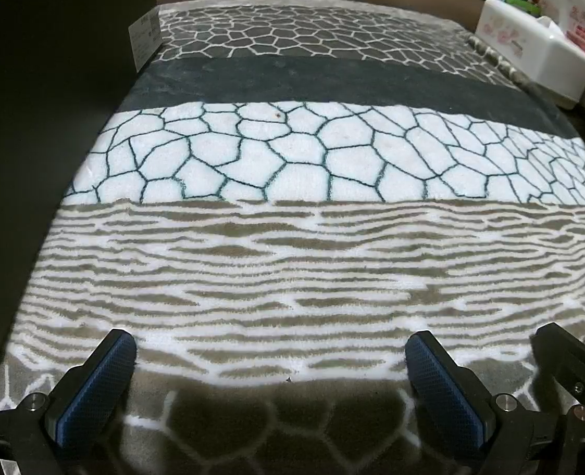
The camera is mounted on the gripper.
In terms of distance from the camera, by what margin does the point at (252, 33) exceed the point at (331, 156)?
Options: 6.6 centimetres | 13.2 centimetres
13.2 centimetres
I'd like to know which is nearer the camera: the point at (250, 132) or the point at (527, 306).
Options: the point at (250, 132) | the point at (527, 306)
the point at (527, 306)
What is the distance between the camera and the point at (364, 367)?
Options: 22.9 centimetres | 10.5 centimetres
10.5 centimetres
